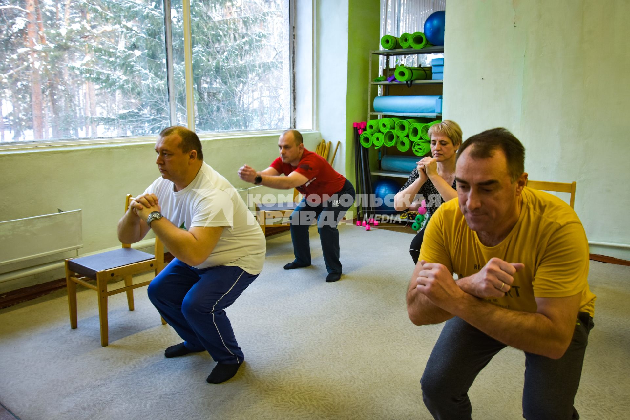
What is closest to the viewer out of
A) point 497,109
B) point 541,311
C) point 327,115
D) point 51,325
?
point 541,311

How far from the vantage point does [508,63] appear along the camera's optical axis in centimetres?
440

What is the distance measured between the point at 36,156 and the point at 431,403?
9.71ft

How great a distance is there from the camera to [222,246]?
7.61ft

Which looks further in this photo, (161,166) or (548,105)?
(548,105)

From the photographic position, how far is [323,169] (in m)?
3.73

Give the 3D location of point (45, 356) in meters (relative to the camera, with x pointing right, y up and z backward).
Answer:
(-1.44, -0.78, -2.57)

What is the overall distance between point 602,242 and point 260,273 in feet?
9.98

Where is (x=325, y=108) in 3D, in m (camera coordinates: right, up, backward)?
(0.12, 1.21, -5.74)

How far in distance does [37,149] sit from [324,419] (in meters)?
2.67

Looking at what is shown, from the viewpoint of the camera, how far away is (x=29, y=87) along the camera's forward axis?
10.9 ft

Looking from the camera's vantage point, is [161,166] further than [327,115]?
No

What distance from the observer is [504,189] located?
1.37 m

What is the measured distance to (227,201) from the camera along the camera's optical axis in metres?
2.23

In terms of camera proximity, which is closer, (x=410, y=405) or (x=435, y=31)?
(x=410, y=405)

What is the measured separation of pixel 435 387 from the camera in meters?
1.58

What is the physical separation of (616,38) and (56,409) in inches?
184

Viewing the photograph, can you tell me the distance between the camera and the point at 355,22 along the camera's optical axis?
5523 millimetres

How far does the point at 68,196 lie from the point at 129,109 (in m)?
0.93

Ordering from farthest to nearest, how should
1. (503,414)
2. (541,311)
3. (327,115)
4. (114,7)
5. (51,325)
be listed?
1. (327,115)
2. (114,7)
3. (51,325)
4. (503,414)
5. (541,311)

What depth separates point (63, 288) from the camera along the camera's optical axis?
3494 millimetres

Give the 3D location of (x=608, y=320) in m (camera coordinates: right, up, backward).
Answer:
(1.83, -0.69, -3.01)

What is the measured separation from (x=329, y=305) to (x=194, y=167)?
1460 mm
